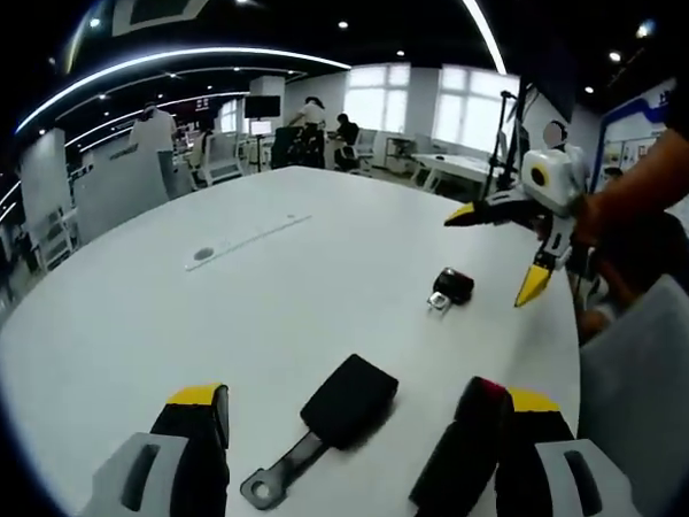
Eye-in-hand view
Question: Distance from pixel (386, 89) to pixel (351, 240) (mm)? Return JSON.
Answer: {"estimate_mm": 4832}

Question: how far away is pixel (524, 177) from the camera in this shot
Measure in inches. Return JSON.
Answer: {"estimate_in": 8.8}

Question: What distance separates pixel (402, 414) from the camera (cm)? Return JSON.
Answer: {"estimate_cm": 17.2}

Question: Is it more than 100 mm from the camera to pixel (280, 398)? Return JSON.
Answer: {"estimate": true}

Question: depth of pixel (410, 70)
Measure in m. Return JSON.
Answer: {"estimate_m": 3.420}

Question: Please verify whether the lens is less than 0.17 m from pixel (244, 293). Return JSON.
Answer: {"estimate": false}

